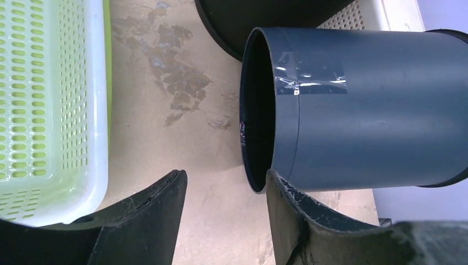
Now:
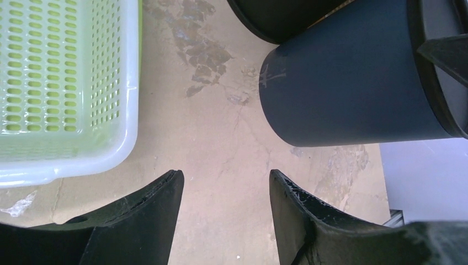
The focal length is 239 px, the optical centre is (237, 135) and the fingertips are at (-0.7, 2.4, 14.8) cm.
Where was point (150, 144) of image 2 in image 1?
[128, 179]
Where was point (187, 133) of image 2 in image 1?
[167, 163]
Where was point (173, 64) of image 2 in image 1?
[150, 93]
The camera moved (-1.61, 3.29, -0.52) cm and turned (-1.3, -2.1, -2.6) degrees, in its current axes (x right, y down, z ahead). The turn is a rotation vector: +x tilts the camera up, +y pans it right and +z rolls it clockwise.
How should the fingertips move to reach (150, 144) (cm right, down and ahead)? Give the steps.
Same point in image 1: (128, 179)
Lens distortion: small
With the camera's turn undone = (128, 179) rotated by (1.3, 2.1, 2.6) degrees = (137, 168)
Parallax in y = 168 − 144 = 24 px
Pixels from centre = 168 − 135 = 33 px
Depth = (focal length × move down − pixels from centre × move ahead) / parallax = (239 × 3.29 − 33 × (-0.52)) / 24 = (786.31 − (-17.16)) / 24 = 803.47 / 24 = 33.5 cm
Right of the camera = (x − centre x) × depth / focal length = (150 − 237) × 33.5 / 239 = -12.2 cm
Down from the camera = (y − centre y) × depth / focal length = (144 − 135) × 33.5 / 239 = 1.3 cm
From the fingertips = (right, down, depth) − fingertips = (-12.2, 1.3, 33.5) − (-0.7, 2.4, 14.8) = (-11.5, -1.1, 18.7) cm
Is that point where the fingertips would close? no
